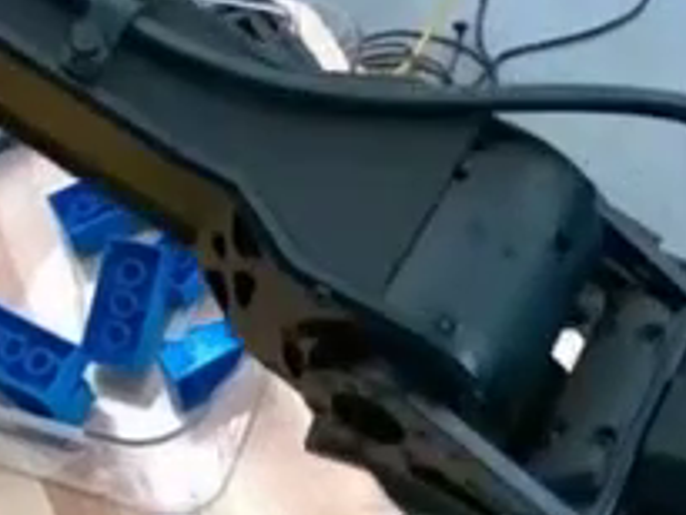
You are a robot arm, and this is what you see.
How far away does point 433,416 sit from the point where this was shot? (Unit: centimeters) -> 24.2 cm
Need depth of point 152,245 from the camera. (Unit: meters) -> 0.538 m
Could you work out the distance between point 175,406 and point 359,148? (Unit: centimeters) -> 31.1 cm
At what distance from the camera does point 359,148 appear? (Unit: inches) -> 10.0 in
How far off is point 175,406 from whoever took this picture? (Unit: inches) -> 21.1 in
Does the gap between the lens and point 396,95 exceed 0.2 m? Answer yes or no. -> yes
